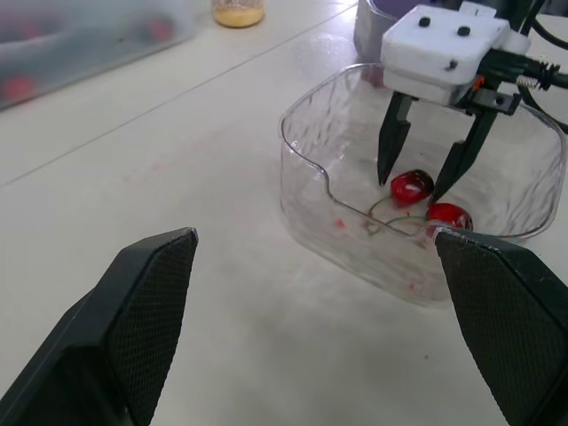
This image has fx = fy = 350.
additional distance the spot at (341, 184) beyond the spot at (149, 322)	8.4 in
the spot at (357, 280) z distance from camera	8.7 in
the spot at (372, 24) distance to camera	14.4 in
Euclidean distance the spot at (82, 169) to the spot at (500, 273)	12.1 in
